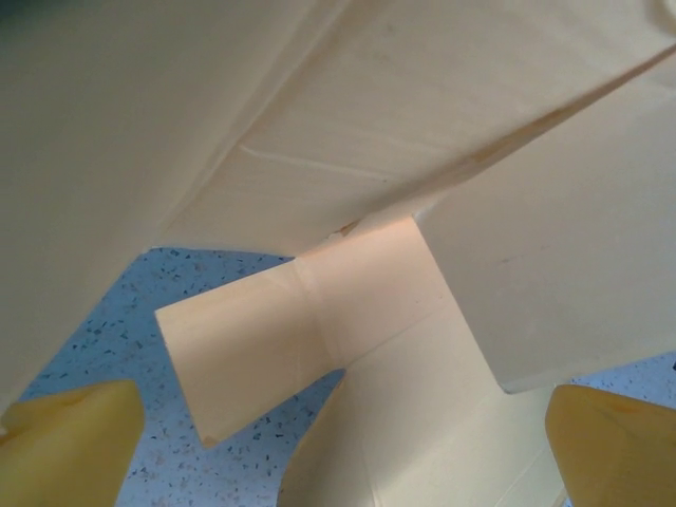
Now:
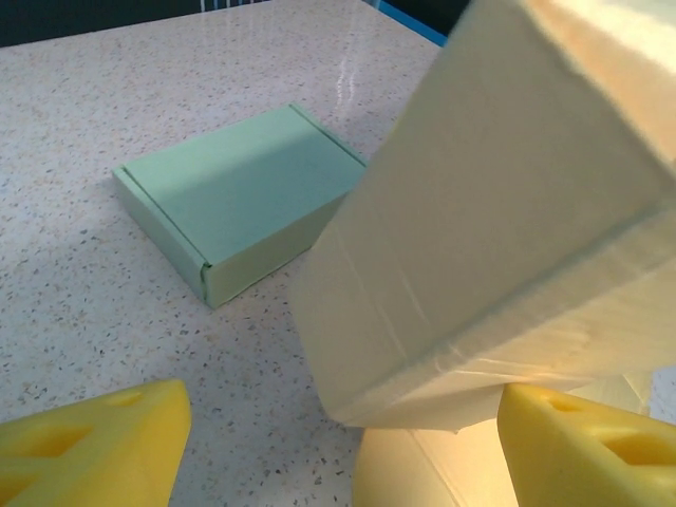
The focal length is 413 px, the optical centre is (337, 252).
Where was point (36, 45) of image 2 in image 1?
out of view
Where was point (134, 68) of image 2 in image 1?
out of view
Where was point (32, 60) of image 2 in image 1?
out of view
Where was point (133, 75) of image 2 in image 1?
out of view
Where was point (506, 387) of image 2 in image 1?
moved
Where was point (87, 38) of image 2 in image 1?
out of view
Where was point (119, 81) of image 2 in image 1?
out of view
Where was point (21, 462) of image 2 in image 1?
on the gripper
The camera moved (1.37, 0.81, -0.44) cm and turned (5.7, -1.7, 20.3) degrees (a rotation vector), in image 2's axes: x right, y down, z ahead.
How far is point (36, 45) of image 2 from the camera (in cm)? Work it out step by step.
In image 1: out of view, so can't triangulate
Depth by eye ≈ 39.9 cm
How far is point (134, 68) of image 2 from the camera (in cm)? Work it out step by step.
In image 1: out of view, so can't triangulate
Depth by eye ≈ 40.6 cm
